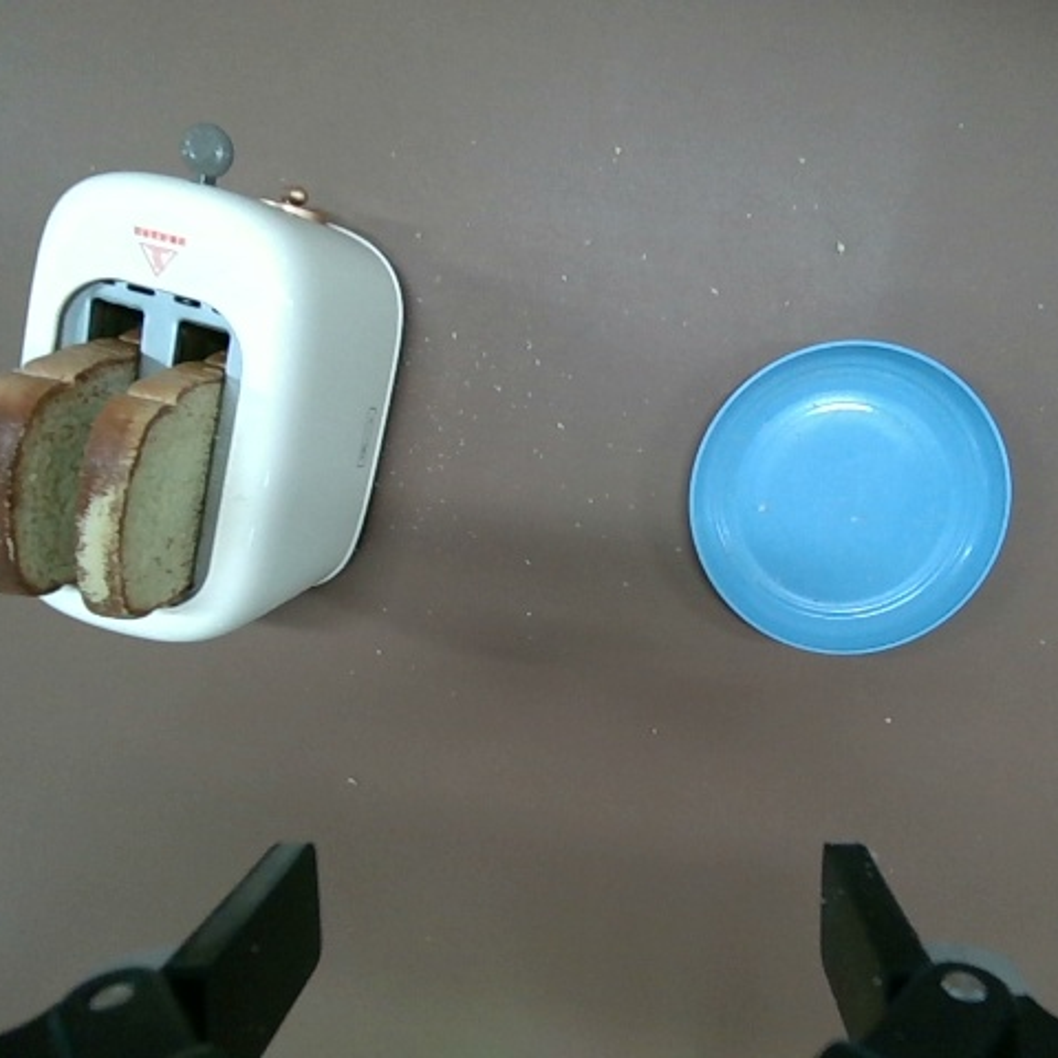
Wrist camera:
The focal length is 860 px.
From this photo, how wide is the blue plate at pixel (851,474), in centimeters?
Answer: 19.6
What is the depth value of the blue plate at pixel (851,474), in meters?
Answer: 0.542
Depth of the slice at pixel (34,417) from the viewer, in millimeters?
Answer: 335
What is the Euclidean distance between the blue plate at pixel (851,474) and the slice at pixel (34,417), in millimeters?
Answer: 431
